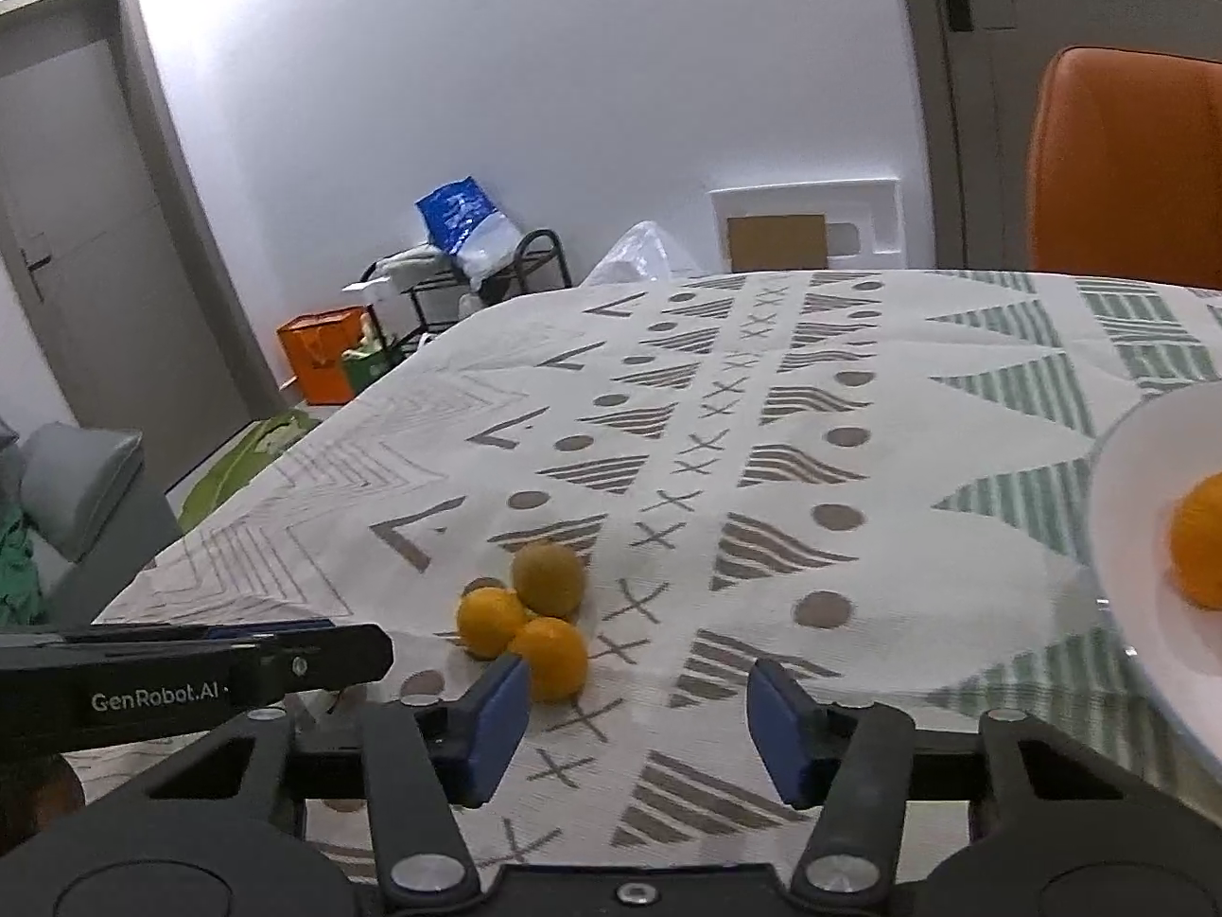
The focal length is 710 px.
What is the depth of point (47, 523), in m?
1.251
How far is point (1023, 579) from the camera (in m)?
0.201
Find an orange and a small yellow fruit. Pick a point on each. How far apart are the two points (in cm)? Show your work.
Orange: at (550, 646), depth ≈ 20.6 cm
Small yellow fruit: at (493, 617), depth ≈ 22.6 cm
Offset across the image ≈ 2.2 cm
Depth offset = 22.6 - 20.6 = 2.0 cm
Total distance = sqrt(offset across the image^2 + depth offset^2) = sqrt(2.2^2 + 2.0^2) = 3.0 cm
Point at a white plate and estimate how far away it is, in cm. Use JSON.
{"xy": [1139, 450], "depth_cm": 19.1}
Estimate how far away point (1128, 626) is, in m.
0.141
